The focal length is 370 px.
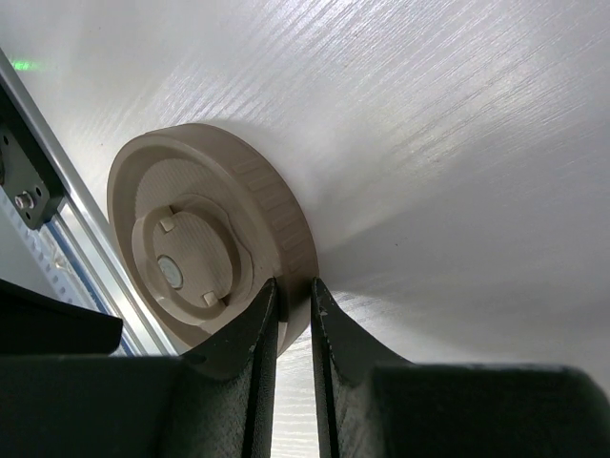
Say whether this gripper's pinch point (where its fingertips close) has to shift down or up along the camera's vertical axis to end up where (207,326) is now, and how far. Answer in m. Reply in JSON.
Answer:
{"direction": "down", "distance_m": 0.026}

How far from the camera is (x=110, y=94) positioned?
0.597 feet

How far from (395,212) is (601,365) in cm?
7.1

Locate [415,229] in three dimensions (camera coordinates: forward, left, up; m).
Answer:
(0.119, -0.035, 0.001)

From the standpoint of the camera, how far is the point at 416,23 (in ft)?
0.318

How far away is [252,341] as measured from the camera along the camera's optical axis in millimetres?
84

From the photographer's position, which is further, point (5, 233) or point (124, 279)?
point (5, 233)

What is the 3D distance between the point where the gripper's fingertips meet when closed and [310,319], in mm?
21

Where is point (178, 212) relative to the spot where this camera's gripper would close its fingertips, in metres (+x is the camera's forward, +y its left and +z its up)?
(0.013, 0.051, 0.029)

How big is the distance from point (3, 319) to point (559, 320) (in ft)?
0.553

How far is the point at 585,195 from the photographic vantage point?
0.296 feet

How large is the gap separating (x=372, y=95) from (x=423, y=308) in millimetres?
72

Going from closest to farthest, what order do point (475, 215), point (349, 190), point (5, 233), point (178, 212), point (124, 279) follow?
point (475, 215) → point (349, 190) → point (178, 212) → point (124, 279) → point (5, 233)

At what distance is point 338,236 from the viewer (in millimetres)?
136

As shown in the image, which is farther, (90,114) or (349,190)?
(90,114)

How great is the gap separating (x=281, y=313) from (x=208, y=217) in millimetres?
48

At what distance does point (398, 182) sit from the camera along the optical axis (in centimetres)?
11.6

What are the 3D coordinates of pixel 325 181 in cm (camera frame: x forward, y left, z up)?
(13.1, -0.7, 1.8)

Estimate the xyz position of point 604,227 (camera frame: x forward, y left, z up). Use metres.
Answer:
(0.090, -0.074, 0.001)

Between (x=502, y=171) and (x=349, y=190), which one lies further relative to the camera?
(x=349, y=190)

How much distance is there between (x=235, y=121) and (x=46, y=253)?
25.0 centimetres

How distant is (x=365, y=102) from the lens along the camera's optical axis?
0.368 ft

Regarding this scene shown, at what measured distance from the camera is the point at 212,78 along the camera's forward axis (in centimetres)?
14.2

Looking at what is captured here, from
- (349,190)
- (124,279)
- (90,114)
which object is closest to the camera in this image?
(349,190)

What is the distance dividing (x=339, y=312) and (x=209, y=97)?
9.8cm

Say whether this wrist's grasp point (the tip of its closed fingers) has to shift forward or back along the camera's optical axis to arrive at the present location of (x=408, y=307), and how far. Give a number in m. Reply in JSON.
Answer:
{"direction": "back", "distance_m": 0.018}

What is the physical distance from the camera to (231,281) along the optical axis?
0.156 meters
